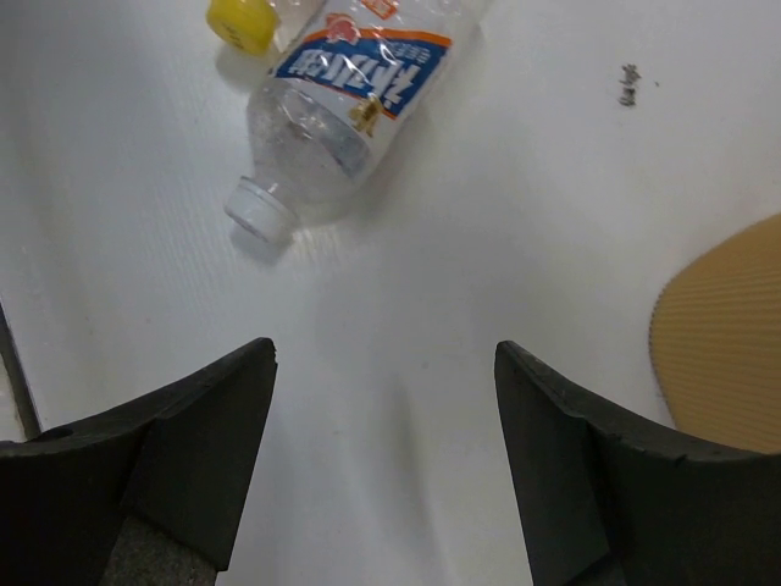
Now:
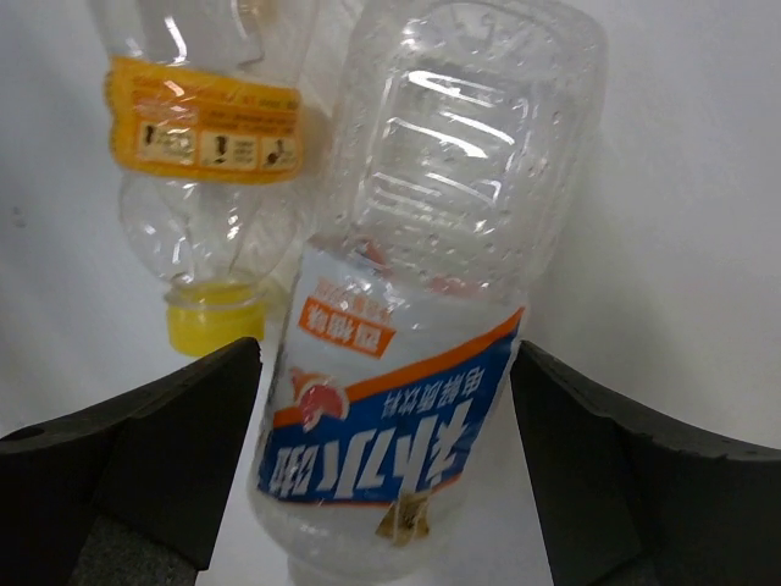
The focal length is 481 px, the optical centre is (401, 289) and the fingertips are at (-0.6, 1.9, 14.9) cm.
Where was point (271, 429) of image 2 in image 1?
[299, 43]
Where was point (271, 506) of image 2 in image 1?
[284, 83]
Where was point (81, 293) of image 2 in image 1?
out of view
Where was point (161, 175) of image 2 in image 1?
out of view
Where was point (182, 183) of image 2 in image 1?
out of view
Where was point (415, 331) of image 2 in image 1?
[407, 14]
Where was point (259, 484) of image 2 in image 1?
[277, 72]
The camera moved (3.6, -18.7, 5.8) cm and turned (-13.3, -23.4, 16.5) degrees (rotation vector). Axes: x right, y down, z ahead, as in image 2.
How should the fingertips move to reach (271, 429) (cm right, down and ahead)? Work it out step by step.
Match in image 1: (299, 43)
Lens distortion: small
Without the rotation = (299, 43) rotated by (13.3, 23.4, -16.5) degrees = (404, -90)
Disparity in y = -90 − 429 = -519 px
Pixels from centre = -90 − 289 = -379 px
Depth = (focal length × move down − pixels from centre × move ahead) ÷ disparity = (481 × (-18.7) − (-379) × 5.8) ÷ (-519) = (-8994.7 − (-2198.2)) ÷ (-519) = -6796.5 ÷ (-519) = 13.1 cm
Right of the camera = (x − centre x) × depth ÷ focal length = (271 − 401) × 13.1 ÷ 481 = -3.5 cm
Down from the camera = (y − centre y) × depth ÷ focal length = (429 − 289) × 13.1 ÷ 481 = 3.8 cm
Offset = (right, down, depth) − fingertips = (-3.5, 3.8, 13.1) − (-0.6, 1.9, 14.9) = (-2.9, 1.9, -1.8) cm
If I closed now, would that point be between the fingertips? maybe
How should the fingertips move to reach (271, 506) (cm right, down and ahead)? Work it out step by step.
Match in image 1: (284, 83)
Lens distortion: small
Without the rotation = (284, 83) rotated by (13.3, 23.4, -16.5) degrees = (404, -35)
Disparity in y = -35 − 506 = -541 px
Pixels from centre = -35 − 289 = -324 px
Depth = (focal length × move down − pixels from centre × move ahead) ÷ disparity = (481 × (-18.7) − (-324) × 5.8) ÷ (-541) = (-8994.7 − (-1879.2)) ÷ (-541) = -7115.5 ÷ (-541) = 13.2 cm
Right of the camera = (x − centre x) × depth ÷ focal length = (271 − 401) × 13.2 ÷ 481 = -3.6 cm
Down from the camera = (y − centre y) × depth ÷ focal length = (506 − 289) × 13.2 ÷ 481 = 6.0 cm
Offset = (right, down, depth) − fingertips = (-3.6, 6.0, 13.2) − (-0.6, 1.9, 14.9) = (-3.0, 4.1, -1.7) cm
If I closed now, would that point be between the fingertips? maybe
